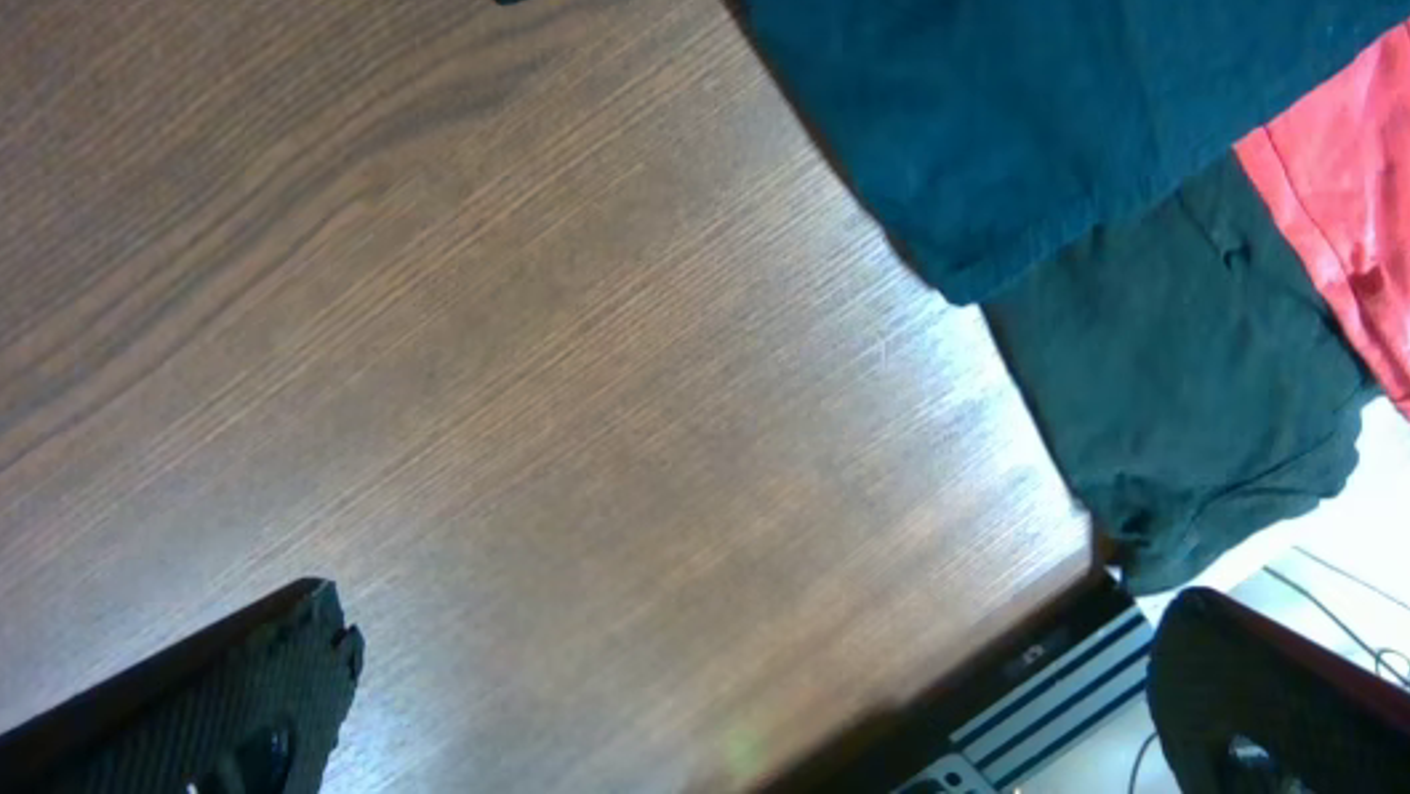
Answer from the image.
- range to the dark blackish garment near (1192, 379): 34 cm
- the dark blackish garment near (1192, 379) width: 12 cm
